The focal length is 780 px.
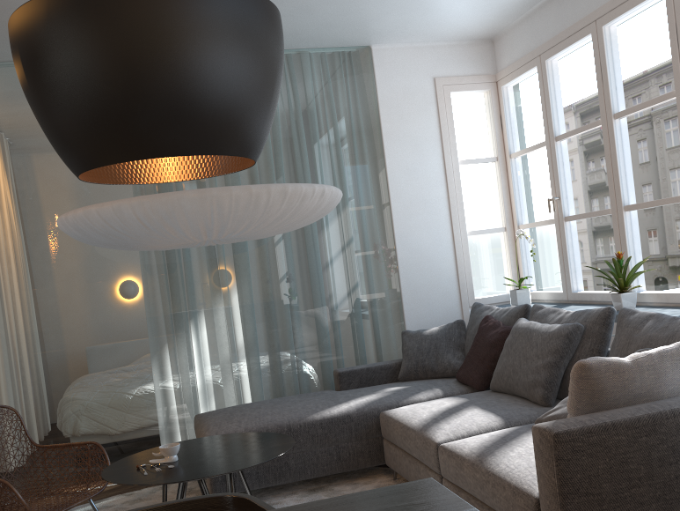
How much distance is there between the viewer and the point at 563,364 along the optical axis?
3.75m

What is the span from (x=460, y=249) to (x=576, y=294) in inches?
39.5

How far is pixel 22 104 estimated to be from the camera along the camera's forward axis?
512 centimetres

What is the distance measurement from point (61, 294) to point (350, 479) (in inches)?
87.8

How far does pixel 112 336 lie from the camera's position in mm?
5168

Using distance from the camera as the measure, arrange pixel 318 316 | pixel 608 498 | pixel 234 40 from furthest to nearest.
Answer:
pixel 318 316 > pixel 608 498 > pixel 234 40

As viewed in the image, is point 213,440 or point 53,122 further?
point 213,440

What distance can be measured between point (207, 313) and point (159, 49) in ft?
14.3

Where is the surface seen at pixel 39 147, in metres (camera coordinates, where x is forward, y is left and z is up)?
(5.13, 1.93, 0.69)

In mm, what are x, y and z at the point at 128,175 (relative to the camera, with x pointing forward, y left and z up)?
(1367, 363, 136)

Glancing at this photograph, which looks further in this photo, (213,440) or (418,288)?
(418,288)

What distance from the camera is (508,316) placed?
4661mm

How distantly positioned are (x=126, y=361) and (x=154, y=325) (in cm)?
30

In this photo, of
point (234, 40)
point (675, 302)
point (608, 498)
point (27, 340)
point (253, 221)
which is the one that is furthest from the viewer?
point (27, 340)

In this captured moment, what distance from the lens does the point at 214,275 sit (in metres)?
5.33

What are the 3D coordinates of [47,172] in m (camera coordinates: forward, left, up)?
(5.13, 1.87, 0.53)

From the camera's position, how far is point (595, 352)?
3697 millimetres

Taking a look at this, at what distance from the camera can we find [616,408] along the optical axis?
256 centimetres

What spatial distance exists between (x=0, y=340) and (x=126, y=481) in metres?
2.27

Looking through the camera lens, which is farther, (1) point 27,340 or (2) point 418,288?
(2) point 418,288

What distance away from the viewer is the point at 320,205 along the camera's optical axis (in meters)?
3.90

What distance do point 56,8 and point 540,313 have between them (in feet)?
12.0

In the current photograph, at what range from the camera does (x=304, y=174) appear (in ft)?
18.0
